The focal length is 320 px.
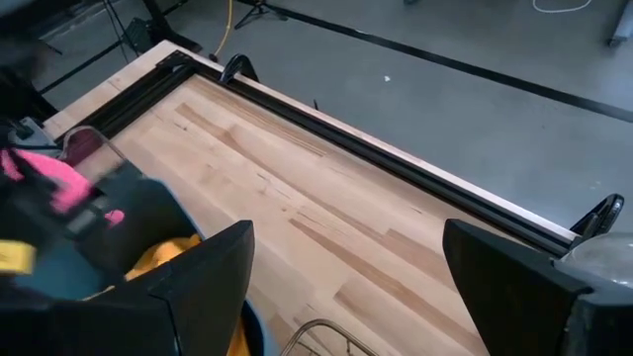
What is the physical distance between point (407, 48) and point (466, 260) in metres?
2.138

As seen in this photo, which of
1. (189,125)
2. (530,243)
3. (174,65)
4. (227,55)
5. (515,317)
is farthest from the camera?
(227,55)

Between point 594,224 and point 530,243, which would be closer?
point 594,224

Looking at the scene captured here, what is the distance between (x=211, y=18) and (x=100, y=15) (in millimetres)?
1233

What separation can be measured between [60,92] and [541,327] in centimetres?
311.9

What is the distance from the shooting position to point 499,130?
1539 mm

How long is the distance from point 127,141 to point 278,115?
11.45 inches

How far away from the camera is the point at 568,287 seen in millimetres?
62

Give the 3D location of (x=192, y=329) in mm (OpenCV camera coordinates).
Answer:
(-27, 32, 67)

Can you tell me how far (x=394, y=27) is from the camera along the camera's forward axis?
215.5 cm

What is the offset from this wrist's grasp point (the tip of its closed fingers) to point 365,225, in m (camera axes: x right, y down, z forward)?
(0.047, 0.043, 0.312)

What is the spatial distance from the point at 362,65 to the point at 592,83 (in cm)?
119.7

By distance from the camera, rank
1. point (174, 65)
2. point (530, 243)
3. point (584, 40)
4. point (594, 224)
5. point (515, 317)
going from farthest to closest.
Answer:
point (584, 40)
point (174, 65)
point (530, 243)
point (594, 224)
point (515, 317)

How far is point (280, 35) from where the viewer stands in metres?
2.326

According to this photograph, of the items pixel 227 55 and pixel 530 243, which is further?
pixel 227 55

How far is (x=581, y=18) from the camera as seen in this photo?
6.233ft

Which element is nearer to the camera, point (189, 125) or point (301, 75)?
point (189, 125)

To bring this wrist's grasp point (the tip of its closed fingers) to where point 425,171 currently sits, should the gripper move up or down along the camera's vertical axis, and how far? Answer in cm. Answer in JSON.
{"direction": "up", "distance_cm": 2.8}

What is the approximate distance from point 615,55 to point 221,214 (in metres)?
2.210

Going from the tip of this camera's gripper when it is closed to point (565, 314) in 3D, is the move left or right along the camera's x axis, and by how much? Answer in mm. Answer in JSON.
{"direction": "right", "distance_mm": 36}

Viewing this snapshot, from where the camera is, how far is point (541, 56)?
69.93 inches

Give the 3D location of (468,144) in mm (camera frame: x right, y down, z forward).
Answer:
(695, -160, 1519)

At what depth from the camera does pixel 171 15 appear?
9.133ft

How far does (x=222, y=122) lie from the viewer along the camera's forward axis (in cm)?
58.1

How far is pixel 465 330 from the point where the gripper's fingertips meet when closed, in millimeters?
302

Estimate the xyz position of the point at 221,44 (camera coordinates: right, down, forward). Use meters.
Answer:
(-0.751, -1.005, 2.390)

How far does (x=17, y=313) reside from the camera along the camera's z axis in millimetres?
35
